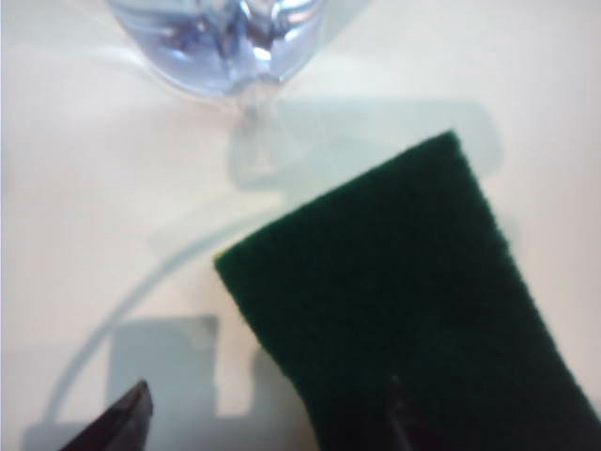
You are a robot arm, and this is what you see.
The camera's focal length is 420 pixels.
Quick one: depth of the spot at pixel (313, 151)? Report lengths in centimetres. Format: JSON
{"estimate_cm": 13.3}
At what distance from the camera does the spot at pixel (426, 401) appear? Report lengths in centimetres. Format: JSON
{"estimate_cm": 10.9}
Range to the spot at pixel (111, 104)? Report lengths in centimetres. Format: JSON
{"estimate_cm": 12.8}
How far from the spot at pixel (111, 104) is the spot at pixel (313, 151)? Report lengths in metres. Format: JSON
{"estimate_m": 0.062}
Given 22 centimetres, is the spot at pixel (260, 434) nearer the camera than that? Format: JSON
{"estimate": true}
